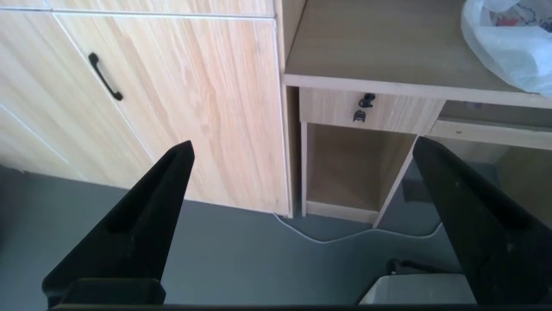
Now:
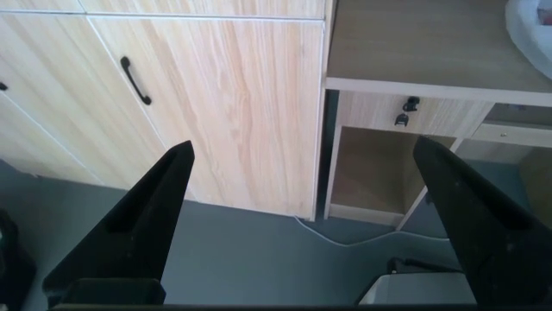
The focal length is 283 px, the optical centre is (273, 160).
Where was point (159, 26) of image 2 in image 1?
[121, 23]
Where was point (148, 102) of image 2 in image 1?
[120, 98]
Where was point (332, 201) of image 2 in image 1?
[308, 198]
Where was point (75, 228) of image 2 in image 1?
[58, 223]
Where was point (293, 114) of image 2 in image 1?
[257, 110]
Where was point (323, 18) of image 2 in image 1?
[273, 16]
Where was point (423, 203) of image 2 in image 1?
[398, 201]
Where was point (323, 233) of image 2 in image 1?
[302, 230]
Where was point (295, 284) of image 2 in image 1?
[270, 280]
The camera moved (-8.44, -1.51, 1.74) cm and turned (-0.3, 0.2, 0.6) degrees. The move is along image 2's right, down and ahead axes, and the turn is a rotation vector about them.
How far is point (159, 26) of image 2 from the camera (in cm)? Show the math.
In image 1: (121, 23)
Lens distortion: small
Corrected for the turn = (121, 23) rotated by (0.3, -0.2, -0.6) degrees = (118, 23)
Disparity in x = 118 - 159 = -41 px
Pixels from centre = 118 - 273 = -155 px
Depth = (focal length × move right - pixels from centre × move ahead) / disparity = (283 × (-8.44) - (-155) × 1.74) / (-41) = (-2388.52 - (-269.7)) / (-41) = -2118.82 / (-41) = 51.7 cm
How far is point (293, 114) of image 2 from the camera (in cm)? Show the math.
In image 1: (257, 110)
Lens distortion: small
Corrected for the turn = (257, 110) rotated by (0.3, -0.2, -0.6) degrees = (255, 109)
Disparity in x = 255 - 293 = -38 px
Pixels from centre = 255 - 273 = -18 px
Depth = (focal length × move right - pixels from centre × move ahead) / disparity = (283 × (-8.44) - (-18) × 1.74) / (-38) = (-2388.52 - (-31.32)) / (-38) = -2357.2 / (-38) = 62.0 cm
